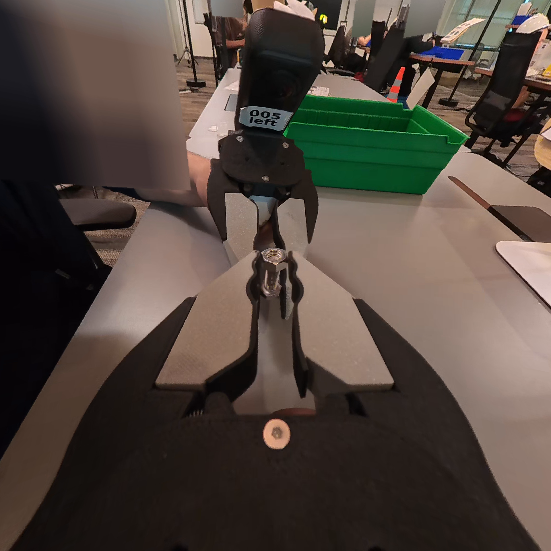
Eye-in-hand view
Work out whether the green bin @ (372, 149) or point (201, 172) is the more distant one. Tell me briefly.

The green bin @ (372, 149) is further away.

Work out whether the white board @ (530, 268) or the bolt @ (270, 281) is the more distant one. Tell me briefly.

The white board is further away.

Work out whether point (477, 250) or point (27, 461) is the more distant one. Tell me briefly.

Point (477, 250) is further away.

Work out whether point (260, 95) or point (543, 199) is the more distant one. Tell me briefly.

Point (543, 199) is further away.

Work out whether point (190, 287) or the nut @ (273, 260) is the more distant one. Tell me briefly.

Point (190, 287) is further away.

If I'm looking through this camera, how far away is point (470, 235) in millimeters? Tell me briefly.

Point (470, 235) sits about 360 mm away.

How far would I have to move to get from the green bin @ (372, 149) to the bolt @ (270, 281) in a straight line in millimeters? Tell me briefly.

My estimate is 337 mm.

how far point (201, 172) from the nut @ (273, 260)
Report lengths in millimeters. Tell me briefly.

Approximately 175 mm.

